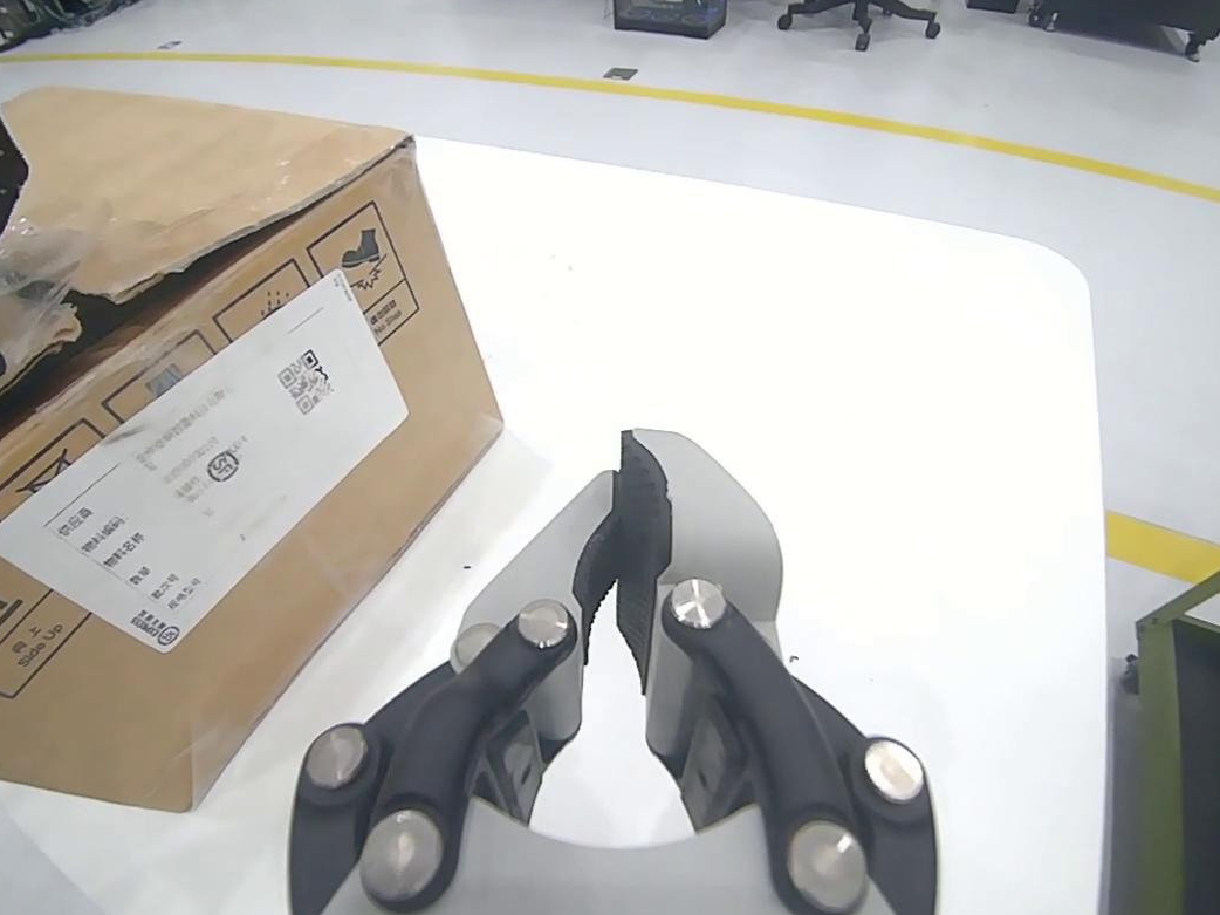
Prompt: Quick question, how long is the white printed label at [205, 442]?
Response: 0.128 metres

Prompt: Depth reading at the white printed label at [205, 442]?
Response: 0.178 metres

